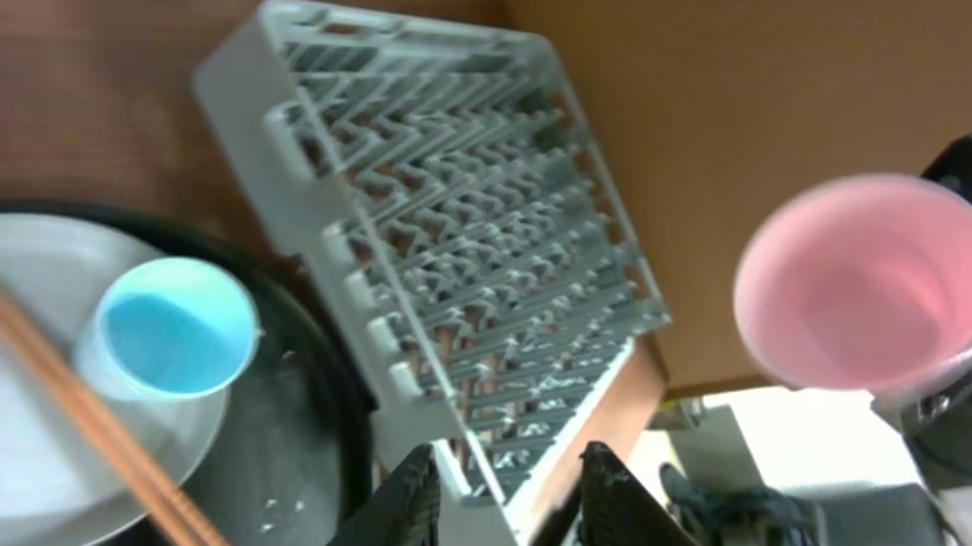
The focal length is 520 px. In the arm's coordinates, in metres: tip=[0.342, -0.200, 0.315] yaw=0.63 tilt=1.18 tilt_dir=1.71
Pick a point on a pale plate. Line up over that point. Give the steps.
Pale plate: at (69, 506)
Where the gripper would land: (69, 527)
Error right in the image: about -0.002 m
Error up in the image: about 0.010 m
Image right, in the arm's axes = (cos(yaw), sin(yaw)) = (cos(0.63), sin(0.63)) = (0.808, 0.589)
Image up, in the arm's axes = (-sin(yaw), cos(yaw)) = (-0.589, 0.808)
Move = error right * image right + error up * image up = -0.002 * (0.808, 0.589) + 0.010 * (-0.589, 0.808) = (-0.008, 0.007) m
New position = tip + move = (0.342, -0.200) + (-0.008, 0.007) = (0.334, -0.193) m
Length of the move = sqrt((-0.008)^2 + 0.007^2) = 0.011 m
Lined up to begin with (within 0.02 m)? 0.011 < 0.02, so yes
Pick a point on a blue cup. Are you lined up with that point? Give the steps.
Blue cup: at (166, 346)
Where the gripper would land: (69, 527)
Error right in the image: about 0.009 m
Error up in the image: about 0.100 m
Image right, in the arm's axes = (cos(yaw), sin(yaw)) = (cos(0.63), sin(0.63)) = (0.808, 0.589)
Image up, in the arm's axes = (-sin(yaw), cos(yaw)) = (-0.589, 0.808)
Move = error right * image right + error up * image up = 0.009 * (0.808, 0.589) + 0.100 * (-0.589, 0.808) = (-0.052, 0.086) m
New position = tip + move = (0.342, -0.200) + (-0.052, 0.086) = (0.290, -0.114) m
Length of the move = sqrt((-0.052)^2 + 0.086^2) = 0.100 m
Lined up (within 0.02 m)? 0.100 >= 0.02, so no
